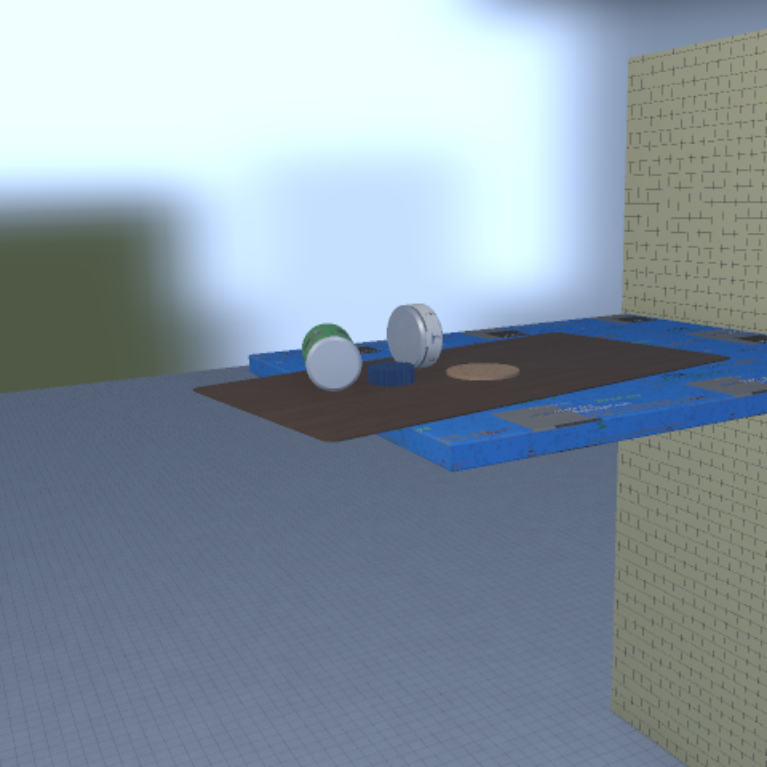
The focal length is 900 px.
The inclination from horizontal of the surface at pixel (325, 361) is 90 deg.
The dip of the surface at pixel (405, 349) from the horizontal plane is 90 deg.
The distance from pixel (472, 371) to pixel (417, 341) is 8.0cm.
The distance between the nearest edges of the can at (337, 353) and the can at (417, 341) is 5.9cm.
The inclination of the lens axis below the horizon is 12 deg.
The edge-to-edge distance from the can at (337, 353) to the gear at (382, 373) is 1.3cm.
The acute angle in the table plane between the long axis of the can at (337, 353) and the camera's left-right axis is 82 deg.
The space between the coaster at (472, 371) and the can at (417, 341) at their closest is 1.9cm.
